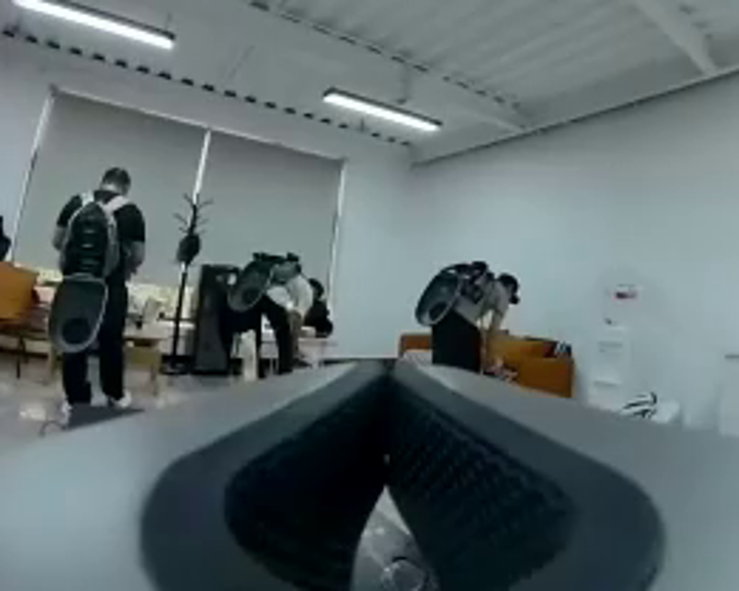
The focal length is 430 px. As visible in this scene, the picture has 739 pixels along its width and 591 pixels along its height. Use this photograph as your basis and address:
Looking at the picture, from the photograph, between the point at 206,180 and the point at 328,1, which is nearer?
the point at 328,1

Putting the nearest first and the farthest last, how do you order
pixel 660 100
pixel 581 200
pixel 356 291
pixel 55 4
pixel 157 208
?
pixel 55 4 < pixel 660 100 < pixel 581 200 < pixel 157 208 < pixel 356 291

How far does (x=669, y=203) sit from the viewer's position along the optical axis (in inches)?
119.69

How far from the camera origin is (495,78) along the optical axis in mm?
3317

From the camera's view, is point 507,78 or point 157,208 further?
point 157,208

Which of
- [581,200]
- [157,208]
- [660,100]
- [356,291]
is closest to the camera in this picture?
[660,100]

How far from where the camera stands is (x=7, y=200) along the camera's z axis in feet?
11.602

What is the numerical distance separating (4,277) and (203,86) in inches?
110.50

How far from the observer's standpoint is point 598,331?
3344 millimetres

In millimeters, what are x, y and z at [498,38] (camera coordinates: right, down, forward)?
(970, -1849, 2677)

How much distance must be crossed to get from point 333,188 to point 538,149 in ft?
8.393

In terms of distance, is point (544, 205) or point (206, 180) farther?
point (206, 180)

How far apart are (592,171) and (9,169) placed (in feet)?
18.726

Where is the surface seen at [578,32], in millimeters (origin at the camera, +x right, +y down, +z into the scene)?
(1516, -1791, 2454)

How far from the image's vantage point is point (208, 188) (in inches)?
181.60

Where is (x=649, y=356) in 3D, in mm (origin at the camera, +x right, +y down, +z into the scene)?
(2229, 602, 3213)

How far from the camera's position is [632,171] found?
3267 mm

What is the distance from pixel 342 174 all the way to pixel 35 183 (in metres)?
3.535

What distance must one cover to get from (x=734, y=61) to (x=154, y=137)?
5.513 metres

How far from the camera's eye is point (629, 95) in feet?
9.761

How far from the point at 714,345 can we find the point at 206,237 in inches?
193.04

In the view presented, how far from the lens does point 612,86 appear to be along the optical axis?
3093mm

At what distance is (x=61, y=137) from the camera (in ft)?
12.289
